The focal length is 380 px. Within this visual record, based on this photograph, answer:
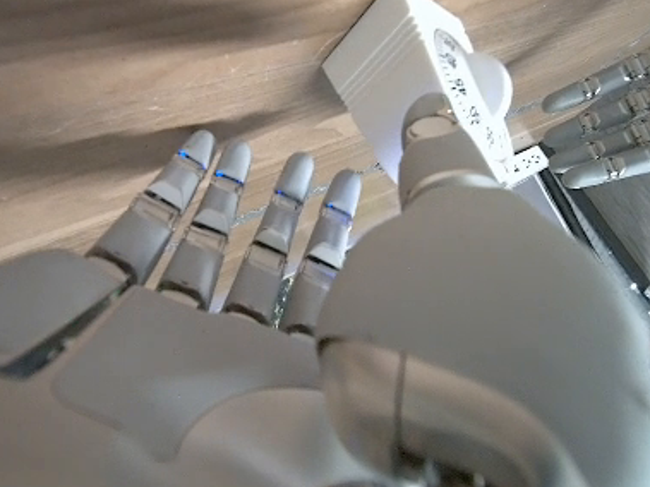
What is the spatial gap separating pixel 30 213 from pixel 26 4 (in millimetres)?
100

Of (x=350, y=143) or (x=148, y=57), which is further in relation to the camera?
(x=350, y=143)

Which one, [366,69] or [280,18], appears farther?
[366,69]

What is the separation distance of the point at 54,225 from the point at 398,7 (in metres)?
0.184

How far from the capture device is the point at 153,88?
0.446ft

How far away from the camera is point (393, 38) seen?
0.162 m

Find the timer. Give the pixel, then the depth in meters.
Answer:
(410, 47), 0.159 meters

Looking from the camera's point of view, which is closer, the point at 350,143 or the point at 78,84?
the point at 78,84

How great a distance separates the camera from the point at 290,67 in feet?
0.569

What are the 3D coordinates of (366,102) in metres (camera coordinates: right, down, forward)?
(0.018, -0.060, 0.175)

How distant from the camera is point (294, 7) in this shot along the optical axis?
0.469ft

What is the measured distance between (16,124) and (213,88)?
0.242 feet

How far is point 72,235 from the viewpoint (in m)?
0.190

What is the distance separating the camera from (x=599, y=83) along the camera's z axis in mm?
303

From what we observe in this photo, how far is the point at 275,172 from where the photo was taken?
26.7 centimetres

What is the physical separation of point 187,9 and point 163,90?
0.033 m

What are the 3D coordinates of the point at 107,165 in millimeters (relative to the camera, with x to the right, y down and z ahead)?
(-98, -32, 158)

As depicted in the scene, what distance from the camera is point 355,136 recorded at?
29.0 centimetres
